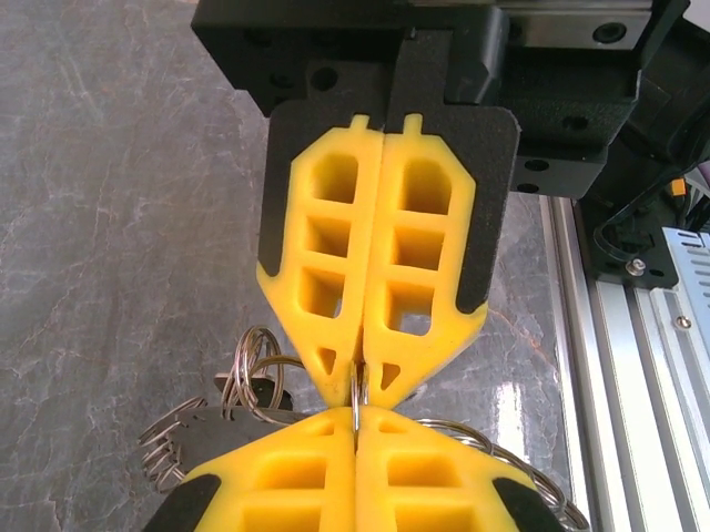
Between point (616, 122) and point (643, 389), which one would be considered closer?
point (616, 122)

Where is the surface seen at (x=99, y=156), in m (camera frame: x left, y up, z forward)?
(0.223, 0.098, 0.386)

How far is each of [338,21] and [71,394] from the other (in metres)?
0.273

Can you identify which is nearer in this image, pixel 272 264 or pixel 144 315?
pixel 272 264

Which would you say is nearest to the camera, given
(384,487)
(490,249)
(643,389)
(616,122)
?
(384,487)

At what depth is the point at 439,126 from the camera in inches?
3.33

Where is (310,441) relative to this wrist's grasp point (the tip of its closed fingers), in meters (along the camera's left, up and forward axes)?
(0.008, 0.005, -0.019)

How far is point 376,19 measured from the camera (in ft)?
0.294

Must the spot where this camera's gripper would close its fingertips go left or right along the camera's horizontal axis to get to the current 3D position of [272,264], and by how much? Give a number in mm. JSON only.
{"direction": "left", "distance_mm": 18}

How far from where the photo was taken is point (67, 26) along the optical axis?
512 millimetres

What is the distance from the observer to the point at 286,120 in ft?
0.310

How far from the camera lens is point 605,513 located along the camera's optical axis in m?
0.247

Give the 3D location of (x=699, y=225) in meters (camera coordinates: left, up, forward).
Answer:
(-0.311, 0.037, 0.385)

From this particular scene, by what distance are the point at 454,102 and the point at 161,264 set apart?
290 mm

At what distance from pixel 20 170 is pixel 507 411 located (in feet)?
1.412

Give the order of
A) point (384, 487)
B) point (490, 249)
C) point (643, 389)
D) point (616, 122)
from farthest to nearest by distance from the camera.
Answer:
point (643, 389)
point (616, 122)
point (490, 249)
point (384, 487)

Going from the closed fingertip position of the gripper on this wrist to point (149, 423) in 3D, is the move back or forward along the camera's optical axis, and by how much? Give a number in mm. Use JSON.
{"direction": "forward", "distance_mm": 163}

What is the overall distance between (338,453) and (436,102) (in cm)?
6.7

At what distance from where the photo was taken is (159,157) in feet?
1.279

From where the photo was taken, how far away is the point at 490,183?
0.272ft

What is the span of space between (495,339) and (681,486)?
13.3 centimetres

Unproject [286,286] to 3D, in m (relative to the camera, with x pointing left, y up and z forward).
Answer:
(0.014, -0.004, 0.097)

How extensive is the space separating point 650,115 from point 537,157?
0.245m

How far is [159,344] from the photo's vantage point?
0.287m

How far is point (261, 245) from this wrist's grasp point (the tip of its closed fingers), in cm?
4.5

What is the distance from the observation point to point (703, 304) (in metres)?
0.334

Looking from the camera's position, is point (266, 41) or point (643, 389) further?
point (643, 389)
